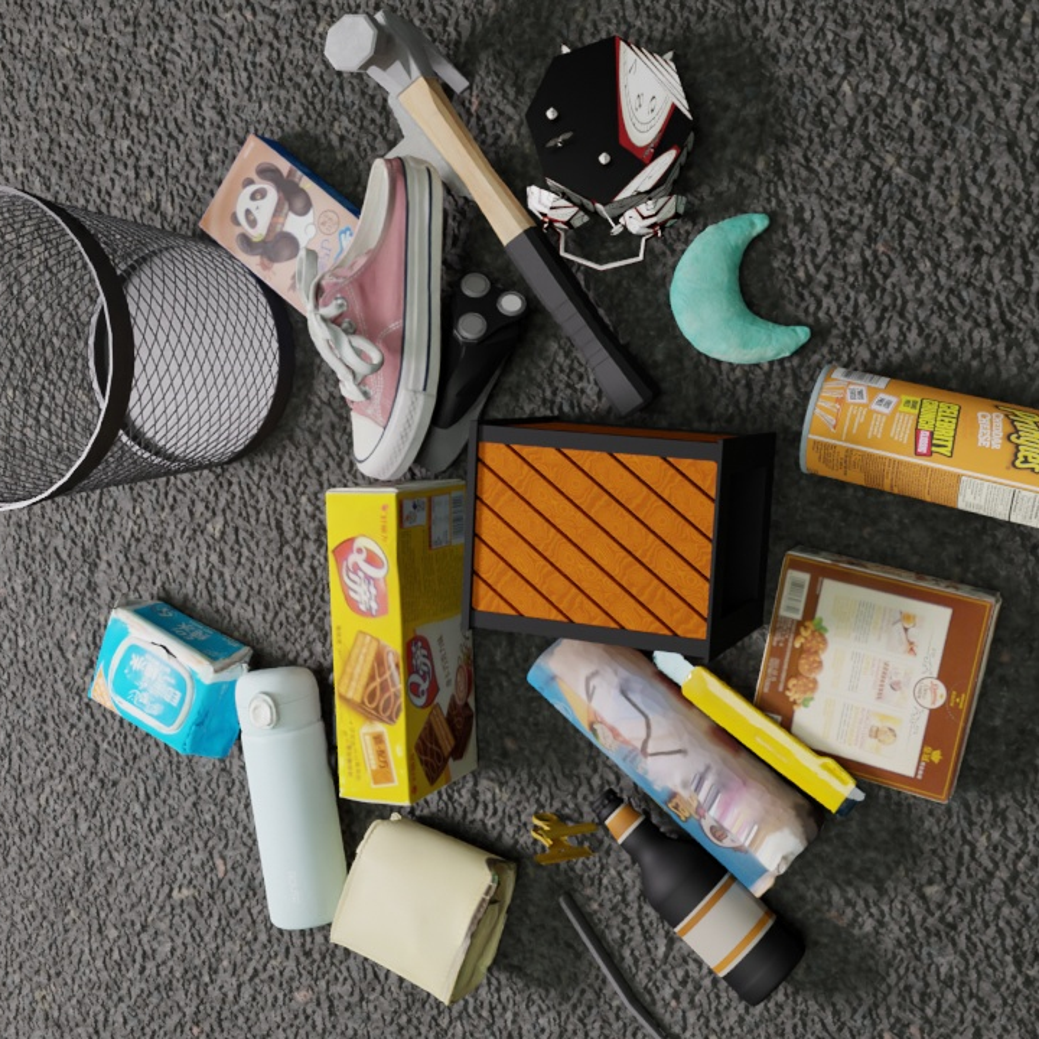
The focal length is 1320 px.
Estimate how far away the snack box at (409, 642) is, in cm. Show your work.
Edge pixels: (394, 485), (409, 804)
Physical size: about 24.0 cm
Size in pixels = sqrt((409 - 394)^2 + (804 - 485)^2) = 319 px
Distance = focal length * physical size / size in pixels = 1320 * 24.0 / 319 = 99.3 cm
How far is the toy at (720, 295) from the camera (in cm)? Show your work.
Edge pixels: (710, 225), (760, 363)
Physical size: about 10.3 cm
Size in pixels = sqrt((760 - 710)^2 + (363 - 225)^2) = 147 px
Distance = focal length * physical size / size in pixels = 1320 * 10.3 / 147 = 92.5 cm
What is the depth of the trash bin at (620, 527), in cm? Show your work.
Edge pixels: (467, 539), (770, 539)
Physical size: about 20.7 cm
Size in pixels = 770 - 467 = 303 px
Distance = focal length * physical size / size in pixels = 1320 * 20.7 / 303 = 90.2 cm
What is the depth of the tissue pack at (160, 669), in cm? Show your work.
Edge pixels: (99, 650), (239, 724)
Physical size: about 13.2 cm
Size in pixels = sqrt((239 - 99)^2 + (724 - 650)^2) = 158 px
Distance = focal length * physical size / size in pixels = 1320 * 13.2 / 158 = 110.3 cm
